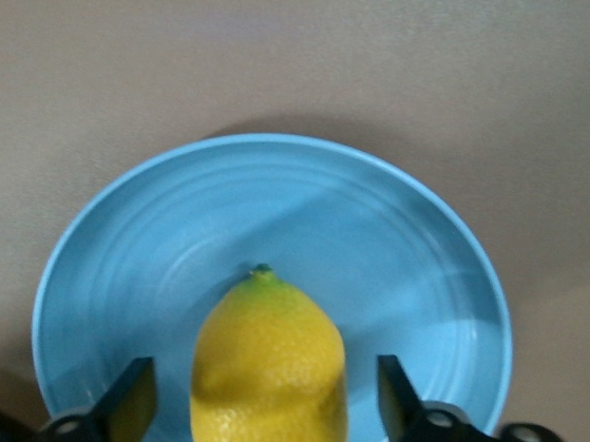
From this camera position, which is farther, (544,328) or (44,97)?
(544,328)

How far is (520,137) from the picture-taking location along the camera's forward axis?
6.59 inches

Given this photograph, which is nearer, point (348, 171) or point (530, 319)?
point (348, 171)

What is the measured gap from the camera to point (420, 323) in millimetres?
178

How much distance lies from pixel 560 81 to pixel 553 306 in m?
0.100

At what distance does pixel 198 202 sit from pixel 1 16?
0.109 meters

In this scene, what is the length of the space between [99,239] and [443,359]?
0.512 feet

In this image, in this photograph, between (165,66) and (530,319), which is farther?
(530,319)

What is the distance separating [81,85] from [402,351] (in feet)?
0.589

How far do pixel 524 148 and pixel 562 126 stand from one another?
0.055 ft

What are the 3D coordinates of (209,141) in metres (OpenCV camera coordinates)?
(-0.031, -0.029, 0.147)

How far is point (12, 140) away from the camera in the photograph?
0.175 m

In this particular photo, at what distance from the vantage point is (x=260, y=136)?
0.147 meters

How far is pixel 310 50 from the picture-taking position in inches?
6.35

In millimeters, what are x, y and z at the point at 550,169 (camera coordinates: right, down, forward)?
(108, -22, 171)

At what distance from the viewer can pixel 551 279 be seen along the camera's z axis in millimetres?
184

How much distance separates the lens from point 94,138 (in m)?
0.174

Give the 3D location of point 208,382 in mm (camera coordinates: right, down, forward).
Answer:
(-30, 56, 141)

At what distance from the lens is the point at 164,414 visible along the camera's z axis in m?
0.197

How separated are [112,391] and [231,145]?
0.092 m

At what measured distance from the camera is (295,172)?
0.526ft
